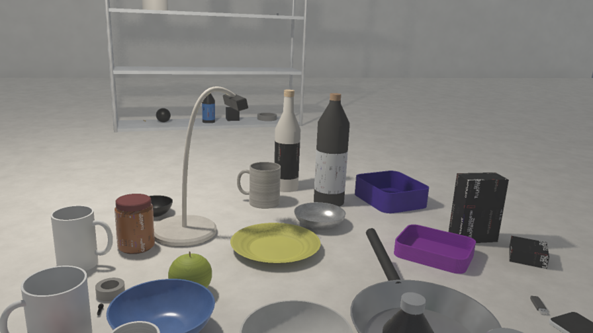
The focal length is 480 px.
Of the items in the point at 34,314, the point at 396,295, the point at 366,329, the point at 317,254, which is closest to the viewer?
the point at 34,314

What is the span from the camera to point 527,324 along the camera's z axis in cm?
85.1

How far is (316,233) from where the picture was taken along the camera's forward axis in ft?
3.857

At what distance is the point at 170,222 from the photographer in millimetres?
1161

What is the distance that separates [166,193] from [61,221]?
48.0cm

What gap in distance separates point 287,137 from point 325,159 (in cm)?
15.1

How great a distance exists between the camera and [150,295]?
2.751ft

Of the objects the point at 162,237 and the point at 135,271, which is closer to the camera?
the point at 135,271

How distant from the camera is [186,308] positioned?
833 millimetres

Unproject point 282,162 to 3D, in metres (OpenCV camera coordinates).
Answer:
(-0.042, -0.011, 1.420)

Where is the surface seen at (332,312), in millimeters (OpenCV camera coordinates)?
(59, 238, 785)

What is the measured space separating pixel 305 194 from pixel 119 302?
728mm

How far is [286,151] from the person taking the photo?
1408mm

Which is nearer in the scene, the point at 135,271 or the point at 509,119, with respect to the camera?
the point at 135,271

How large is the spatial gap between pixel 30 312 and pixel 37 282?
6.4 cm

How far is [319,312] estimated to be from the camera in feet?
2.619

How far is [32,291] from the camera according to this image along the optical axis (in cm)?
75.7
